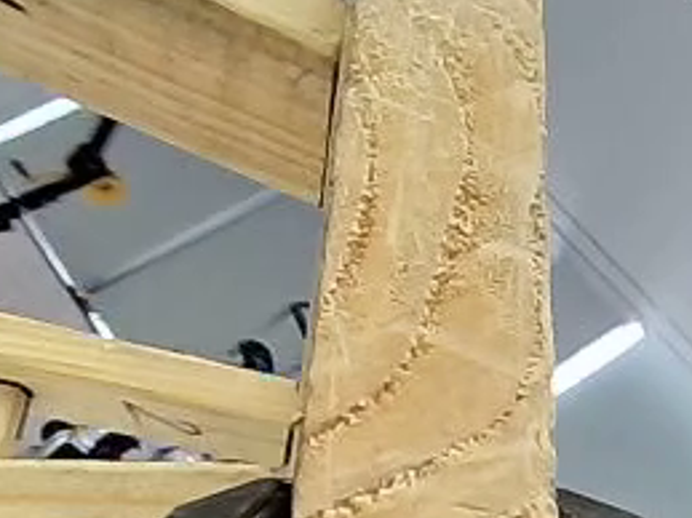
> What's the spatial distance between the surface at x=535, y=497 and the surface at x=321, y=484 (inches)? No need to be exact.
A straight line from the surface at x=535, y=497 to the surface at x=321, y=484 would be 1 inch long.
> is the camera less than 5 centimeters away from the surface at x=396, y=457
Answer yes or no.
no
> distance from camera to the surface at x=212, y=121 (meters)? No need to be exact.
In camera coordinates, the surface at x=212, y=121 has a depth of 0.14 meters.
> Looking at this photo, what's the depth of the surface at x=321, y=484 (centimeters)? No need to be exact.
The surface at x=321, y=484 appears at a camera distance of 8 centimeters.
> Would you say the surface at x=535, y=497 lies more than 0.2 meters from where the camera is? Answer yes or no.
no
